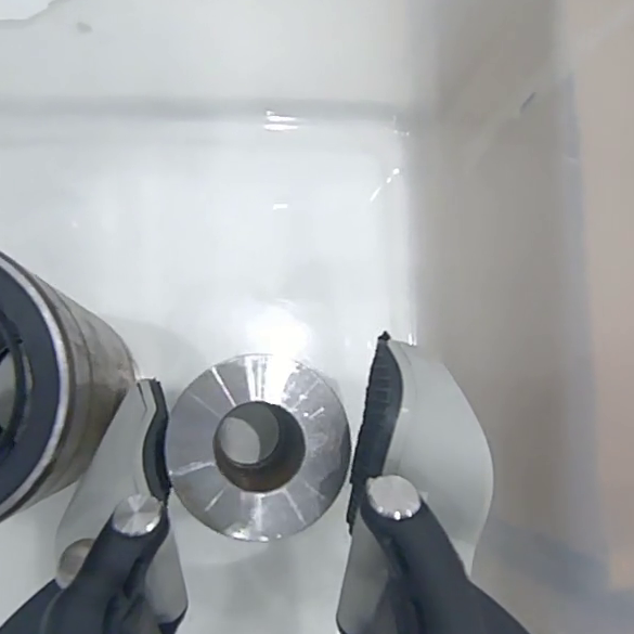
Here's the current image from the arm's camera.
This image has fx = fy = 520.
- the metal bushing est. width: 0.04 m
